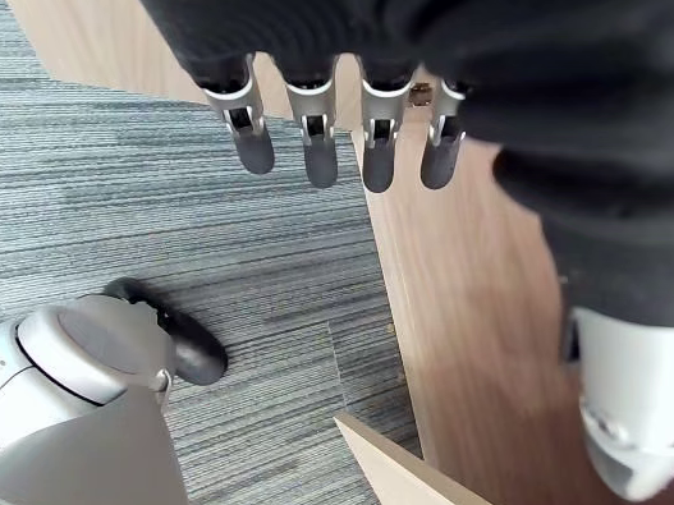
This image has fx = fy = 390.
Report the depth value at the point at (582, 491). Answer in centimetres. 66.3
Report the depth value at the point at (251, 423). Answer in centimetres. 57.8
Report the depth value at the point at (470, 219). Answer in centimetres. 66.7
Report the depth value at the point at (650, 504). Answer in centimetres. 63.4
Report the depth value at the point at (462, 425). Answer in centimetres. 61.6
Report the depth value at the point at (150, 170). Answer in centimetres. 58.5
